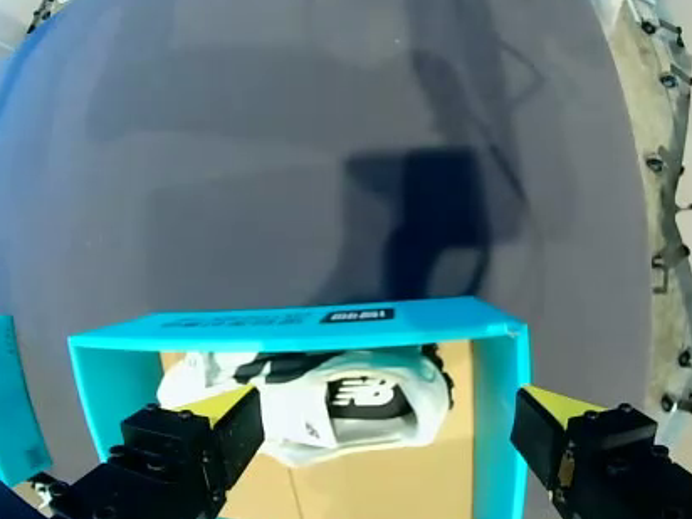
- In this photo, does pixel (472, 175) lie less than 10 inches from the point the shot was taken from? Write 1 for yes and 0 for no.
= 0
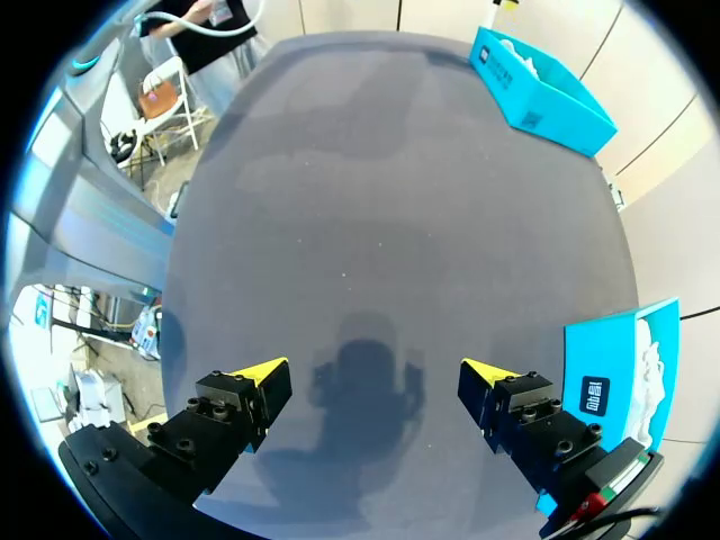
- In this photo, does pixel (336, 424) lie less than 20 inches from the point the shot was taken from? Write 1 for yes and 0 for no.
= 1
